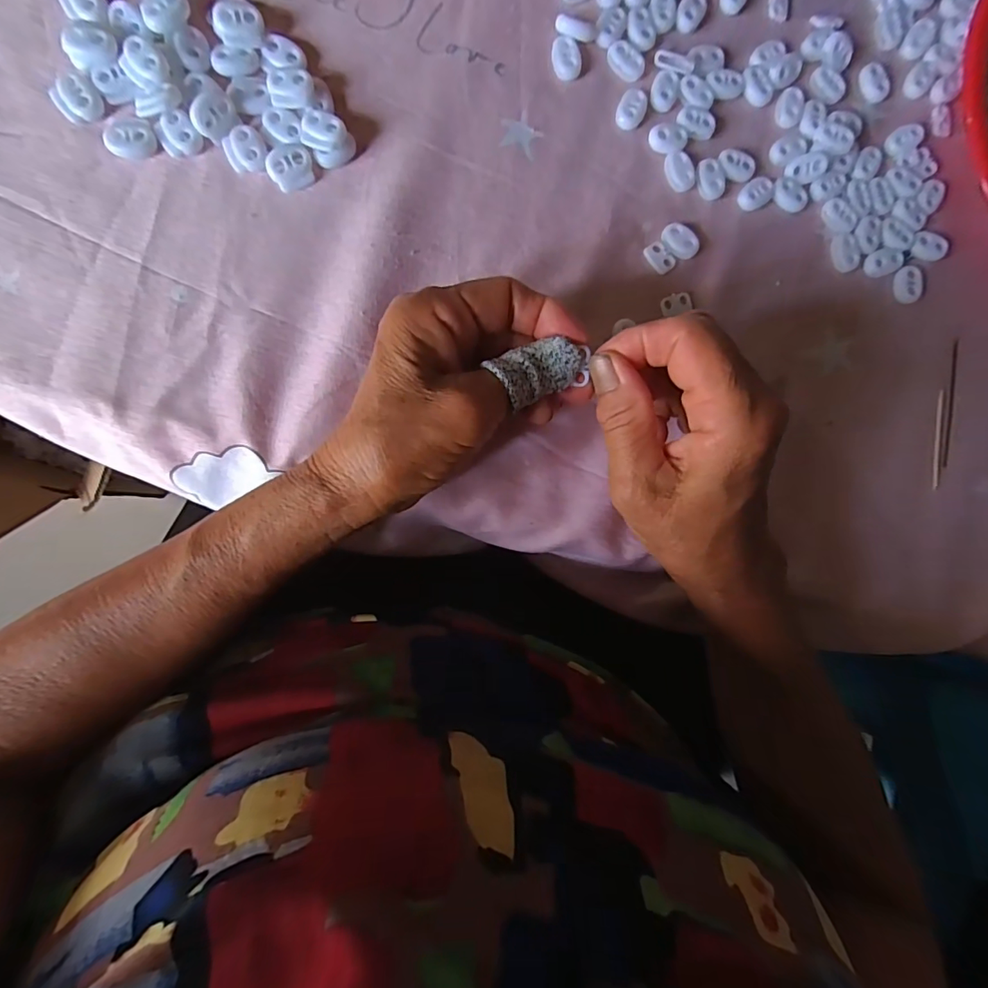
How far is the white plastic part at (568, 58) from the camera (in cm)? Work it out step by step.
Opposite edges: (566, 35), (566, 82)
Physical span ≈ 2.5 cm
Apparent span = 82 - 35 = 47 px
Focal length ≈ 490 px
Depth = focal length · physical span / apparent span = 490 · 2.5 / 47 = 26.1 cm
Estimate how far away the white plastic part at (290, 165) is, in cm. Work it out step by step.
Opposite edges: (265, 168), (313, 168)
Physical span ≈ 2.4 cm
Apparent span = 313 - 265 = 48 px
Depth = focal length · physical span / apparent span = 490 · 2.4 / 48 = 24.5 cm
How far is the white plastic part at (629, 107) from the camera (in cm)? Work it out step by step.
Opposite edges: (631, 88), (631, 131)
Physical span ≈ 2.4 cm
Apparent span = 131 - 88 = 43 px
Depth = focal length · physical span / apparent span = 490 · 2.4 / 43 = 27.3 cm
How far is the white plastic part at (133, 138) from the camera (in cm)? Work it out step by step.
Opposite edges: (102, 139), (157, 139)
Physical span ≈ 2.7 cm
Apparent span = 157 - 102 = 55 px
Depth = focal length · physical span / apparent span = 490 · 2.7 / 55 = 24.1 cm
